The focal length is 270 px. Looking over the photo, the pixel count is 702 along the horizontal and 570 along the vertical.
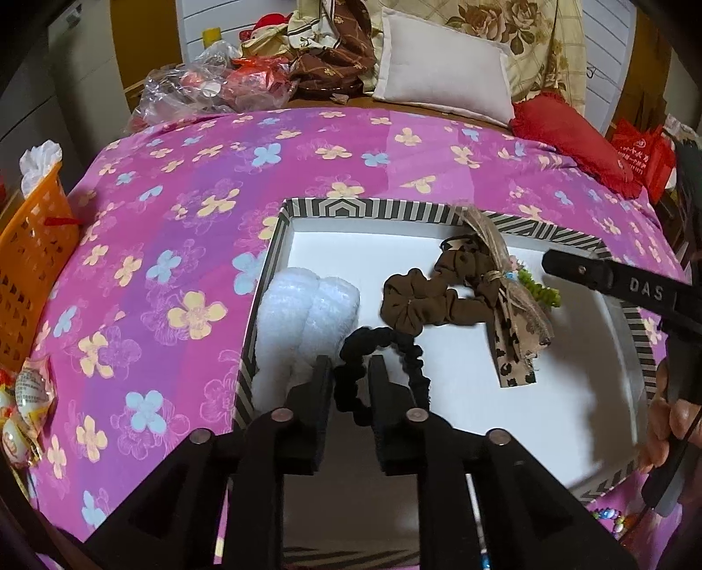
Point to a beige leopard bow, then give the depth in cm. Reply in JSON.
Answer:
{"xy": [513, 316], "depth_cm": 14.4}

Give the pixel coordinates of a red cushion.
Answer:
[570,136]

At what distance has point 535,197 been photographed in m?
0.283

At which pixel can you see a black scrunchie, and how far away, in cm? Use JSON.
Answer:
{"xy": [380, 342], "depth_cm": 15.5}

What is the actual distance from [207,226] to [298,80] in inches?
21.70

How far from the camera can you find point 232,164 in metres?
0.293

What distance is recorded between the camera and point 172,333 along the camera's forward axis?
165 millimetres

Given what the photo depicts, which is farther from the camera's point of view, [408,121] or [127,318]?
[408,121]

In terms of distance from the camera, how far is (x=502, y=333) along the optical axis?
0.154 metres

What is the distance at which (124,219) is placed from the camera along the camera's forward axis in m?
0.239

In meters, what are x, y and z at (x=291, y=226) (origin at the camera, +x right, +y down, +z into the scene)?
(-0.048, -0.054, 0.207)

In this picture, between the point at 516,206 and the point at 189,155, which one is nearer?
the point at 516,206

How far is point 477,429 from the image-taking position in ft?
0.452

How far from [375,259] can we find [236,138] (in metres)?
0.324

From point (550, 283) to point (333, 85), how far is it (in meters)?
0.627

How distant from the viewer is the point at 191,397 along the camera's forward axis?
5.66 inches

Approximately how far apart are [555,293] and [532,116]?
641 millimetres

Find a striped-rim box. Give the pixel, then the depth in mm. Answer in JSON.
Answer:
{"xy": [363, 208], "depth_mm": 198}

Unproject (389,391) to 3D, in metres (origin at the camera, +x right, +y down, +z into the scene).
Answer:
(0.014, 0.035, 0.093)

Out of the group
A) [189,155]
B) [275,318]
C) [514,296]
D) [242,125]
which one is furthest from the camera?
[242,125]

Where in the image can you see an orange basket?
[26, 262]

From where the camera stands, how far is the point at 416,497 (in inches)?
4.57

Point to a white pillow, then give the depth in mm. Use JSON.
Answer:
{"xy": [443, 83], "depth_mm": 498}
